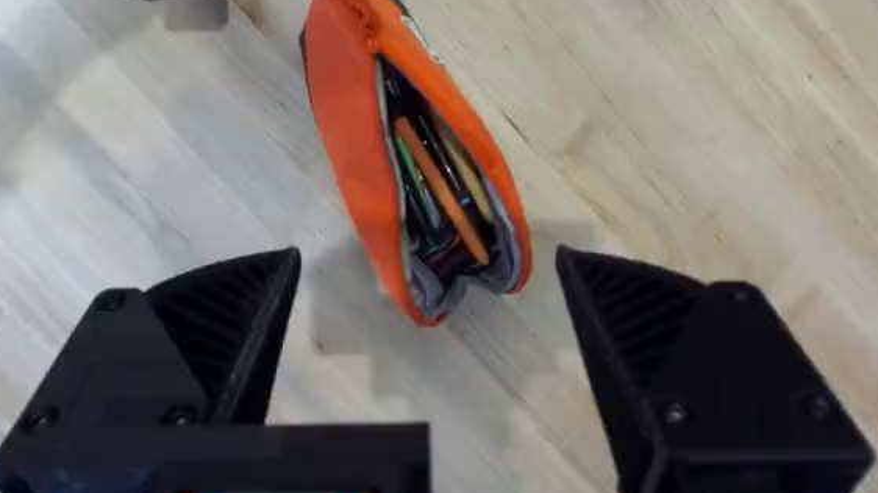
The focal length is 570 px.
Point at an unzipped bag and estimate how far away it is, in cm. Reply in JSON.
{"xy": [381, 159], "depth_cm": 32.7}
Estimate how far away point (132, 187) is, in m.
0.400
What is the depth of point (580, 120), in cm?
42.0
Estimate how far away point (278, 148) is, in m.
0.407
